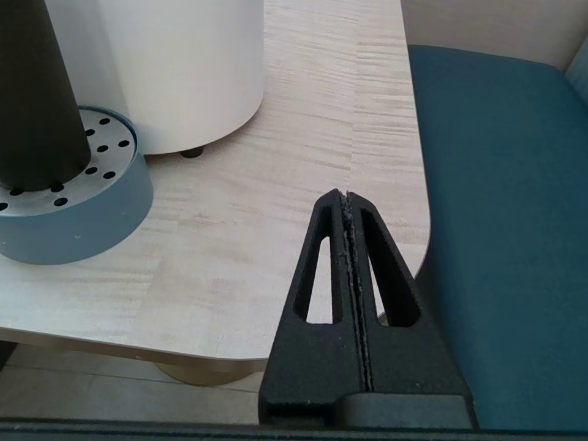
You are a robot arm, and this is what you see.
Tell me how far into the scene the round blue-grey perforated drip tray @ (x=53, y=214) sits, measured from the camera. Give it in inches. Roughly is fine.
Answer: Its depth is about 10 inches.
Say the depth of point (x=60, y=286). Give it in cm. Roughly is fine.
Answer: 26 centimeters, roughly.
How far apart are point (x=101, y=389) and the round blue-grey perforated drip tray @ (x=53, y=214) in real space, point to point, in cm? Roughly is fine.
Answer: 87 centimeters
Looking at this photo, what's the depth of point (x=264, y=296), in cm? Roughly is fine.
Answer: 26 centimeters or so.
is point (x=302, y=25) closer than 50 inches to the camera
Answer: yes
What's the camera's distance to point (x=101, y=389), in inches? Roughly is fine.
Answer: Around 37 inches.
